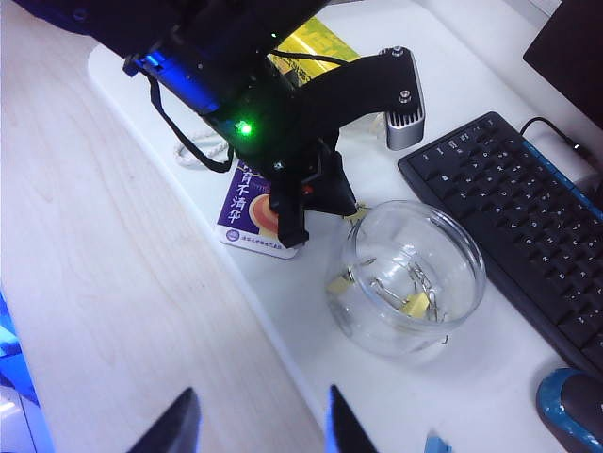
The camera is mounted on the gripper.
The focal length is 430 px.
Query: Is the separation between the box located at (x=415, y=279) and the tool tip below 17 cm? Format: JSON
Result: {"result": false}
